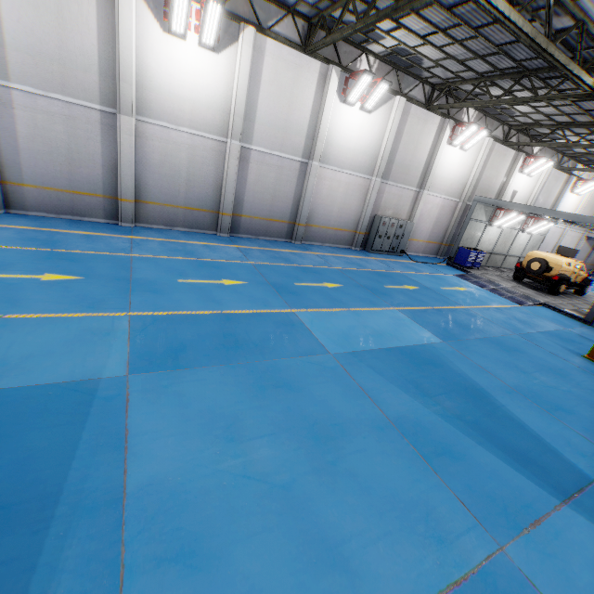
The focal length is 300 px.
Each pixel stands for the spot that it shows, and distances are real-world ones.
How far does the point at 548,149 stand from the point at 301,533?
29.7 metres

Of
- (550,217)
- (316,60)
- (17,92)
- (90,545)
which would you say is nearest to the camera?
(90,545)

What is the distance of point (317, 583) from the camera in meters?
2.90

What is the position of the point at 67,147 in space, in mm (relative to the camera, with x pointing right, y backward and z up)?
(-8145, -10531, 5315)

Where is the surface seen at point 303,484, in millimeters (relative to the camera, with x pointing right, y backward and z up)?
(89, -3795, -2390)

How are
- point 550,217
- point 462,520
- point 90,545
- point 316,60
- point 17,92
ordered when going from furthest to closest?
point 550,217 → point 316,60 → point 17,92 → point 462,520 → point 90,545

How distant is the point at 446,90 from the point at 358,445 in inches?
752

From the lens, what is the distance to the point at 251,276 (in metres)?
10.1

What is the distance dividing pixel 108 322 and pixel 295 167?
11.4 metres

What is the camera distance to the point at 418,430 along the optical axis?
5125 mm

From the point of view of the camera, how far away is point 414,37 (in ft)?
37.9

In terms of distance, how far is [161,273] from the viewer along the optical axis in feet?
28.6

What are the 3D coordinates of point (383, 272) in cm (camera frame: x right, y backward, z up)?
(423, -1448, 120)

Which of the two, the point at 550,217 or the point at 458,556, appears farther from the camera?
the point at 550,217

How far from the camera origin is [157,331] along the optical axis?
19.9ft

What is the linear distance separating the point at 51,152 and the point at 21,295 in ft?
23.5

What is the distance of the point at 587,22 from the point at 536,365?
9.84m

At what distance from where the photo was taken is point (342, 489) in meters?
3.84

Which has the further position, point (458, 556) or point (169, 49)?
point (169, 49)

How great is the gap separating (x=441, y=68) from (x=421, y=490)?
16957mm

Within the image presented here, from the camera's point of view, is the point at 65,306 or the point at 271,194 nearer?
the point at 65,306

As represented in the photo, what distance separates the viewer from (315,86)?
1316 cm

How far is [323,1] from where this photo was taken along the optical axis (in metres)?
10.5
